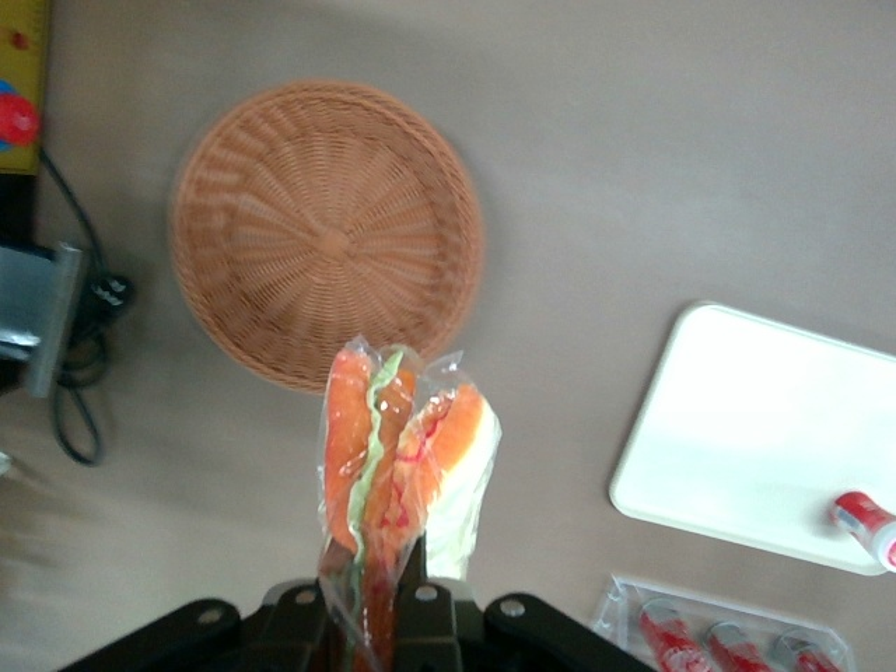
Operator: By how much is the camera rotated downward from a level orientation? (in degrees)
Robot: 76 deg
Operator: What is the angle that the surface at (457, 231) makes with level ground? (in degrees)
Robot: 53 deg
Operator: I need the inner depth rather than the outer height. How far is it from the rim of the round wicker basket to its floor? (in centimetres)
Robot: 4.2 centimeters
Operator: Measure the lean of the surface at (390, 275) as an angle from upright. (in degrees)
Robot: 90 deg
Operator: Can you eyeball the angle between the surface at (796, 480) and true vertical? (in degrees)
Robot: 90 deg
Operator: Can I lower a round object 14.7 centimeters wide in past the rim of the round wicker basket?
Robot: yes
